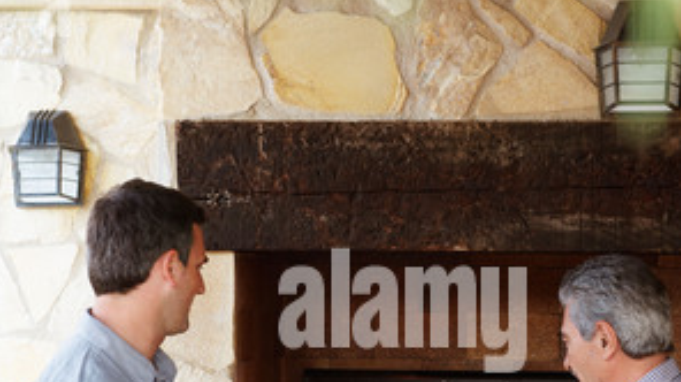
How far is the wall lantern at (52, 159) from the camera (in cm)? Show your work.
Edge pixels: (47, 109), (47, 207)
True size ≈ 27.3 cm
Size in pixels = 207 - 109 = 98 px
Focal length ≈ 1060 px
Depth = focal length * true size / size in pixels = 1060 * 27.3 / 98 = 295.3 cm
